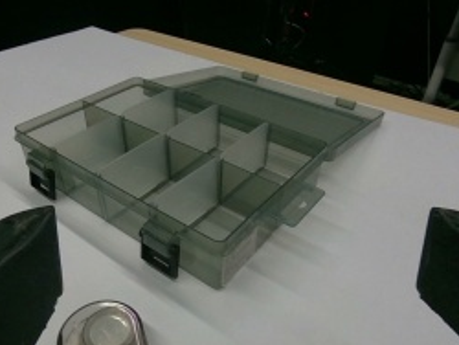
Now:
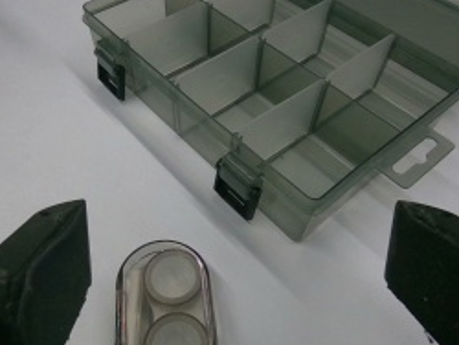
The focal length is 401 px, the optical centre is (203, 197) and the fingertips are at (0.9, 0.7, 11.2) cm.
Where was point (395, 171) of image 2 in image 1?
[283, 216]
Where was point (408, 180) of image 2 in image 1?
[293, 220]
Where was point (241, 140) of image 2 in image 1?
[157, 208]
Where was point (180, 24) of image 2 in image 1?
[100, 133]
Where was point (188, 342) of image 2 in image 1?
out of view
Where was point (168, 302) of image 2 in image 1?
out of view
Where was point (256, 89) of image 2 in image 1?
[169, 177]
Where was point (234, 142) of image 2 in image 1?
[151, 211]
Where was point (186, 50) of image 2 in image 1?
[107, 154]
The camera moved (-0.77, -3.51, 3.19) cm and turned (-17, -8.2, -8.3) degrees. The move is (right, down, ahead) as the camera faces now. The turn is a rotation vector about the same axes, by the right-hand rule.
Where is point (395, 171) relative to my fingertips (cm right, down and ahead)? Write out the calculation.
Match in image 1: (283, 216)
Lens distortion: small
Corrected for the turn = (283, 216) rotated by (17, 8.2, 8.3) degrees = (353, 110)
Parallax in y = 110 - 171 = -61 px
Pixels from centre = 110 - 197 = -87 px
Depth = (focal length * move down - pixels from centre * move ahead) / parallax = (401 * (-3.51) - (-87) * 3.19) / (-61) = (-1407.51 - (-277.53)) / (-61) = -1129.98 / (-61) = 18.5 cm
Right of the camera = (x - centre x) * depth / focal length = (395 - 203) * 18.5 / 401 = 8.9 cm
Down from the camera = (y - centre y) * depth / focal length = (171 - 197) * 18.5 / 401 = -1.2 cm
From the fingertips = (right, down, depth) - fingertips = (8.9, -1.2, 18.5) - (0.9, 0.7, 11.2) = (8.0, -1.9, 7.3) cm
Between the fingers? no
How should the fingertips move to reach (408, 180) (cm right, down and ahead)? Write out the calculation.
Match in image 1: (293, 220)
Lens distortion: small
Corrected for the turn = (293, 220) rotated by (17, 8.2, 8.3) degrees = (363, 116)
Parallax in y = 116 - 180 = -64 px
Pixels from centre = 116 - 197 = -81 px
Depth = (focal length * move down - pixels from centre * move ahead) / parallax = (401 * (-3.51) - (-81) * 3.19) / (-64) = (-1407.51 - (-258.39)) / (-64) = -1149.12 / (-64) = 18.0 cm
Right of the camera = (x - centre x) * depth / focal length = (408 - 203) * 18.0 / 401 = 9.2 cm
Down from the camera = (y - centre y) * depth / focal length = (180 - 197) * 18.0 / 401 = -0.8 cm
From the fingertips = (right, down, depth) - fingertips = (9.2, -0.8, 18.0) - (0.9, 0.7, 11.2) = (8.3, -1.5, 6.8) cm
Between the fingers? no
